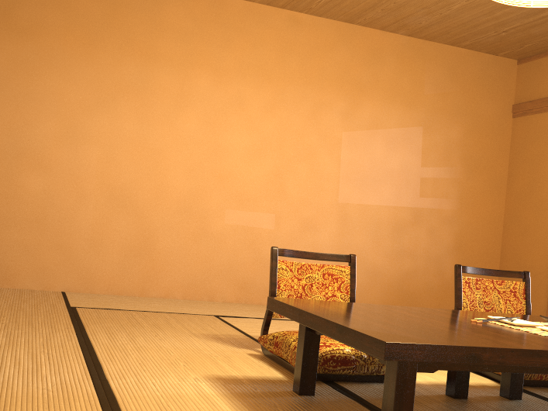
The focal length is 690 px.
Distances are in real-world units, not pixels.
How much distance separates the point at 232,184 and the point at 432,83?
2.13 meters

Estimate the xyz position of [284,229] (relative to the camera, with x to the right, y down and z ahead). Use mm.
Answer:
(85, 206, 5812)

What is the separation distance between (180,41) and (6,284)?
230cm

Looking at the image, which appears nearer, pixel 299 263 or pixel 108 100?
pixel 299 263

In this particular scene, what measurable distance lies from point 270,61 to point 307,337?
139 inches

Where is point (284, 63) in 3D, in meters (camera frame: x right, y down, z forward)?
(0.09, -1.21, 5.81)

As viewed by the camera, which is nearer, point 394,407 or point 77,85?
point 394,407

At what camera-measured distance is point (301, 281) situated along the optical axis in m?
3.57

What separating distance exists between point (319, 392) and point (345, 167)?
344 centimetres

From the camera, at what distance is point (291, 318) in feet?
8.36

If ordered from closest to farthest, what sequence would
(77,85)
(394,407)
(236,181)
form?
(394,407) → (77,85) → (236,181)

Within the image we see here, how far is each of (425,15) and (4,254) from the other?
3792 millimetres

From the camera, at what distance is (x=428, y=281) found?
6.28 m

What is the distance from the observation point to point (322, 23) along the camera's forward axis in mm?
5926

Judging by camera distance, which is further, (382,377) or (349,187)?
(349,187)

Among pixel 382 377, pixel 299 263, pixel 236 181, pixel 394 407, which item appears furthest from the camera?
pixel 236 181

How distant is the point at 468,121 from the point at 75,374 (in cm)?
480

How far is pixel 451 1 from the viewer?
5.23 meters

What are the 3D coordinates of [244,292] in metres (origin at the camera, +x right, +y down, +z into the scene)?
(-0.24, 0.72, 5.70)

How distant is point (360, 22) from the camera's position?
5.97m

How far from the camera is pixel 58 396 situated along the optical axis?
2306mm

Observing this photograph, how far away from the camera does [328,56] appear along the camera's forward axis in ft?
19.5

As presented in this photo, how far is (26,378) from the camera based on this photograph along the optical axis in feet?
8.21
